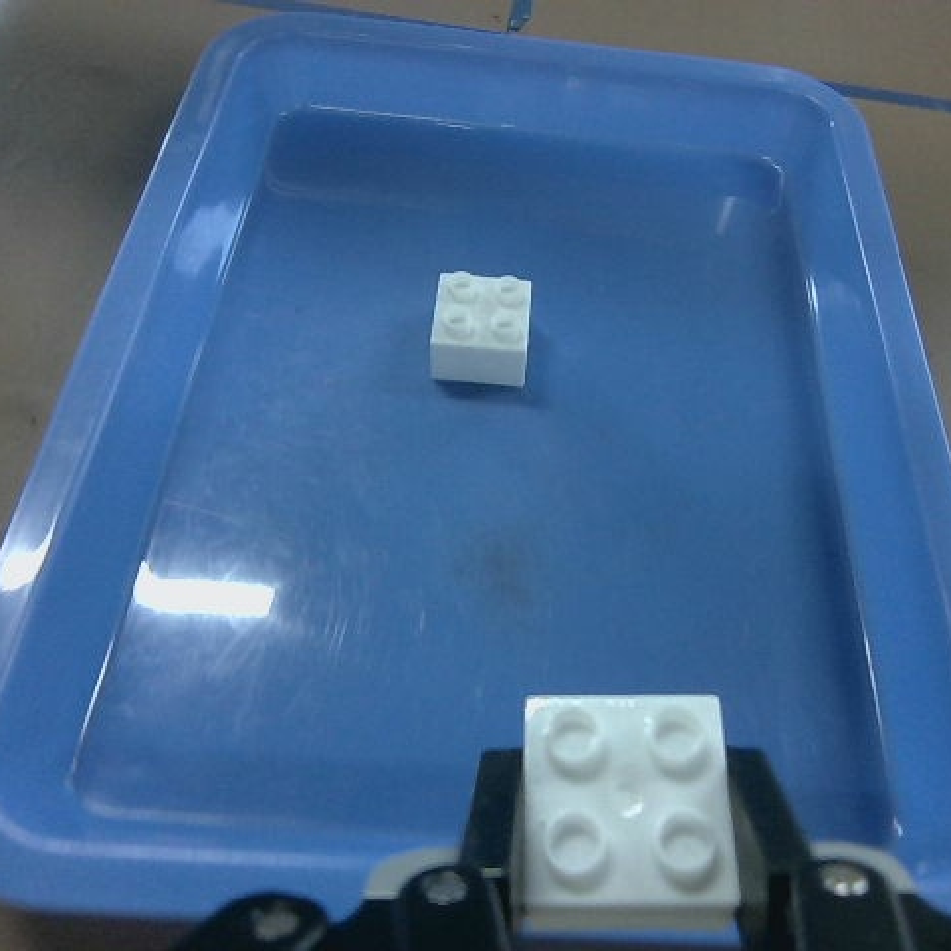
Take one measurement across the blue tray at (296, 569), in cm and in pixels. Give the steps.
Real size ≈ 26.4 cm
Edge pixels: (34, 467), (949, 460)
Apparent size = sqrt((949 - 34)^2 + (467 - 460)^2) = 915 px
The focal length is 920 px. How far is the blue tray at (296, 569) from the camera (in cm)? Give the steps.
Depth = focal length * real size / apparent size = 920 * 26.4 / 915 = 26.5 cm
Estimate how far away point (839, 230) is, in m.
0.354
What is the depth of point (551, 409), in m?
0.316
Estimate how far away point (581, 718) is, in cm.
14.8
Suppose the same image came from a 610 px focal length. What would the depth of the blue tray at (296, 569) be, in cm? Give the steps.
Depth = focal length * real size / apparent size = 610 * 26.4 / 915 = 17.6 cm
